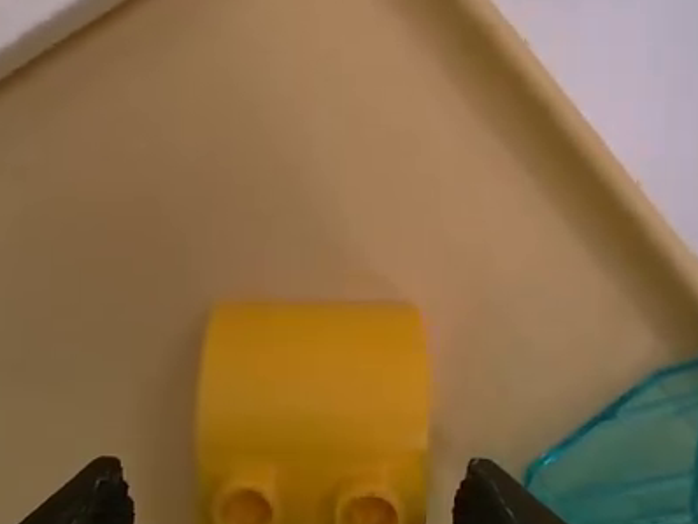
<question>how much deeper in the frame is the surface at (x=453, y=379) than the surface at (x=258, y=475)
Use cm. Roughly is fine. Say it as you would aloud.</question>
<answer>Three centimetres.</answer>
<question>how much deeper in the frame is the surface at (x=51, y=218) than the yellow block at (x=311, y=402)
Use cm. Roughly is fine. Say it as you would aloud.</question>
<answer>Two centimetres.</answer>
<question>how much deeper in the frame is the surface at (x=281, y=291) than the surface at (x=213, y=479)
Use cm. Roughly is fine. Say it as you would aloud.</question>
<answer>Three centimetres.</answer>
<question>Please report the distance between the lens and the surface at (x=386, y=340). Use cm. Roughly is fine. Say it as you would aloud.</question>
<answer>Nine centimetres.</answer>
